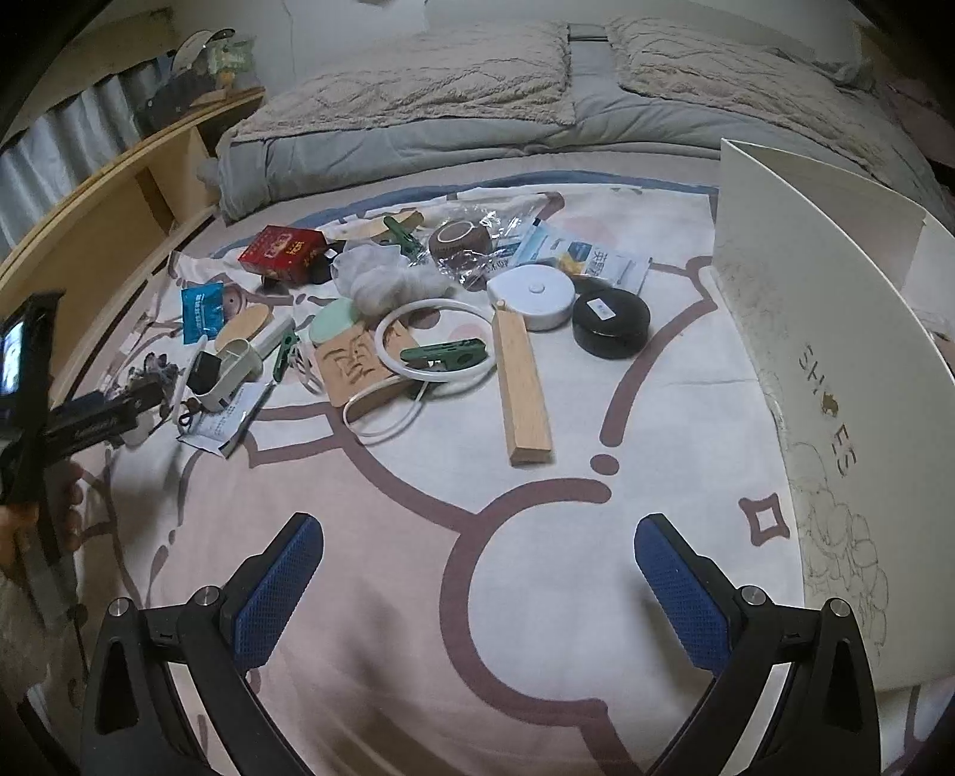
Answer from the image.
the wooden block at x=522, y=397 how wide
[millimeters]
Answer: 21 mm
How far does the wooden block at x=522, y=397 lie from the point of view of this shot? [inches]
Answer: 7.1 in
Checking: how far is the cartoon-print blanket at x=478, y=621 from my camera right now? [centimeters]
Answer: 13.1 cm
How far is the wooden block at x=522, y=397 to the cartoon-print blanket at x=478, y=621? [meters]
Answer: 0.106 m
